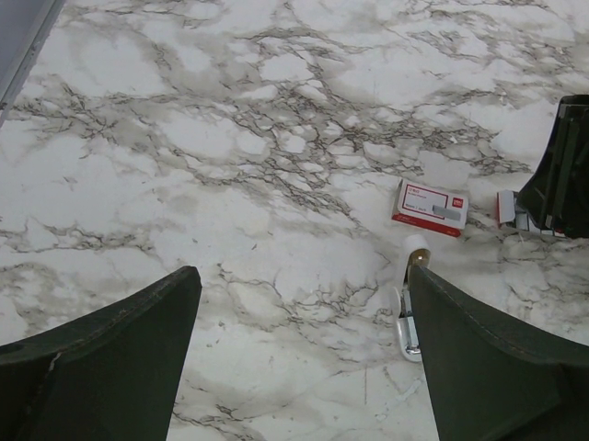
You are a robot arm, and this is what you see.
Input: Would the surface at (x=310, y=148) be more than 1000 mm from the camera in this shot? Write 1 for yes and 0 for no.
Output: 0
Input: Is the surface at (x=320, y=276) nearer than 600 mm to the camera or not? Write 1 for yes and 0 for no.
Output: 1
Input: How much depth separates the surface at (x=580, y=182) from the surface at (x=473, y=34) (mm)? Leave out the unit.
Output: 219
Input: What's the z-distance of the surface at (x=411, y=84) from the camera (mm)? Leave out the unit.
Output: 445
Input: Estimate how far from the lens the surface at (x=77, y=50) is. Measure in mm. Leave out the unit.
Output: 452
